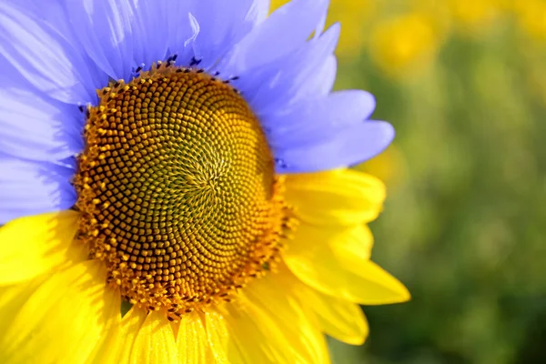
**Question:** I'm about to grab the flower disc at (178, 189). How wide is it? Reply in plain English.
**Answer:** Around 119 mm, I'd say.

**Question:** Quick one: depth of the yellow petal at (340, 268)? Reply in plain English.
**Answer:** That's 577 mm.

